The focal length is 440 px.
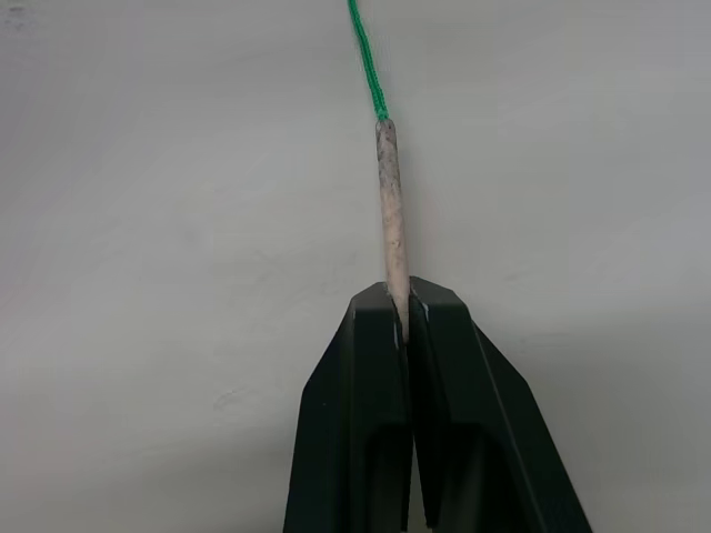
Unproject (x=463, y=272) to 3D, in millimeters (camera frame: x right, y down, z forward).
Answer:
(26, 2, 103)

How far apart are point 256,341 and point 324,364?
0.114 feet

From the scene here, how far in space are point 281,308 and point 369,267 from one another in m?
0.023

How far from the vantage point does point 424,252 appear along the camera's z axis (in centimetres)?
10.5

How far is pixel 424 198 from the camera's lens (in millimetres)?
109

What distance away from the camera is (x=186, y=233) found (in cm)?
11.0

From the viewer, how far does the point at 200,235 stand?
110 mm

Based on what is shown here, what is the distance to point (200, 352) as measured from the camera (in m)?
0.100

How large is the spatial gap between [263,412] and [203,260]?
0.132 ft

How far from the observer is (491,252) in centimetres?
10.5

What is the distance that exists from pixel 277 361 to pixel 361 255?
0.032 m

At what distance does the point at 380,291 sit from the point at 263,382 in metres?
0.035

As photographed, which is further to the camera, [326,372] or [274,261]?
[274,261]

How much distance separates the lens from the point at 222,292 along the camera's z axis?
0.347ft

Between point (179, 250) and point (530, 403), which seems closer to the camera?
point (530, 403)

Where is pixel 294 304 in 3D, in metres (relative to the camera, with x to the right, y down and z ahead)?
(-0.014, 0.010, 0.104)

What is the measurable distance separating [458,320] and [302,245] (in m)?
0.048

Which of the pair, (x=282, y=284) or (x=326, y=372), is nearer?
(x=326, y=372)

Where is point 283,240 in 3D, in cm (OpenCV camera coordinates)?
(-1.8, -0.6, 10.9)

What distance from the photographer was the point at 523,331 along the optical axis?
99mm

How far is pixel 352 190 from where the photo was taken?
110 millimetres
